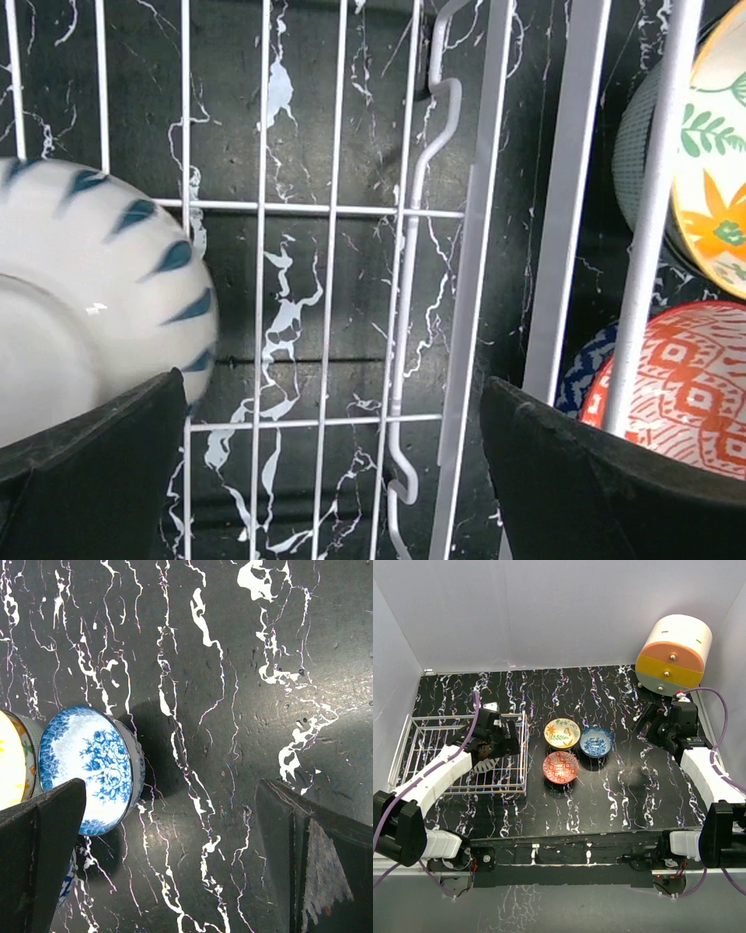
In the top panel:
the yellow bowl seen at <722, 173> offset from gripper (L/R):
right by 18.0 centimeters
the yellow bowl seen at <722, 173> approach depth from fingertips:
12.5 centimeters
